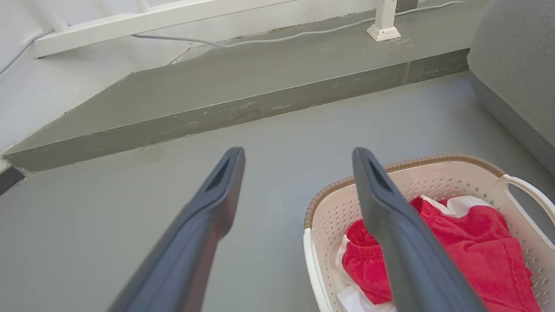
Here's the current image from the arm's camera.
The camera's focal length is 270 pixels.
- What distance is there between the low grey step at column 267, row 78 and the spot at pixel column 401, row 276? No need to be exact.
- That's roughly 663 millimeters.
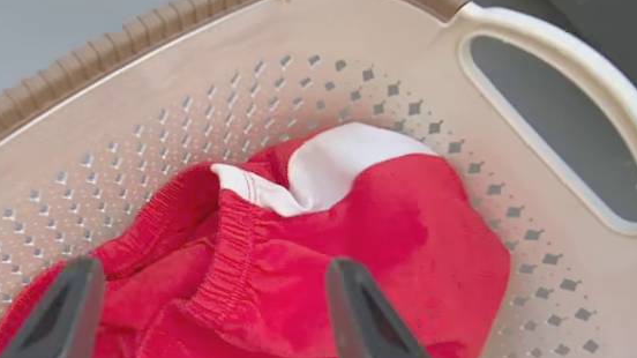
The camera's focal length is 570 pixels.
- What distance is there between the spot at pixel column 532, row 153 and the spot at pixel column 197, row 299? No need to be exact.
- That's roughly 144 millimeters.
